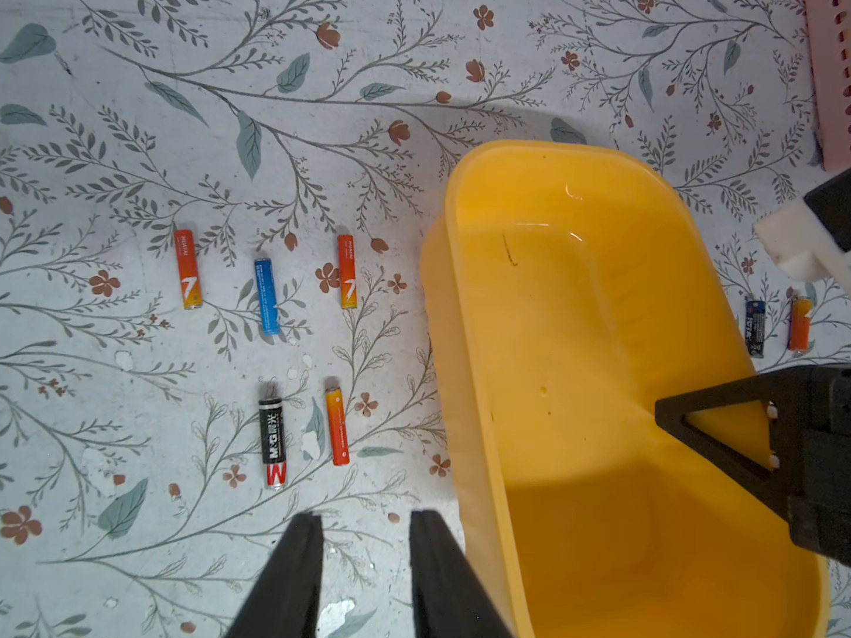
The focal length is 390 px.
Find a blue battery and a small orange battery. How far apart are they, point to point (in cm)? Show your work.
Blue battery: at (265, 280), depth: about 23.5 cm
Small orange battery: at (347, 250), depth: about 24.5 cm
Gap in the image plane: about 5.1 cm
Depth gap = 24.5 - 23.5 = 1.0 cm
Distance = sqrt(gap in the image plane^2 + depth gap^2) = sqrt(5.1^2 + 1.0^2) = 5.2 cm
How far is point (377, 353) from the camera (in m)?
0.255
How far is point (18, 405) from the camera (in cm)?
21.3
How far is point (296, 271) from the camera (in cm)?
24.8
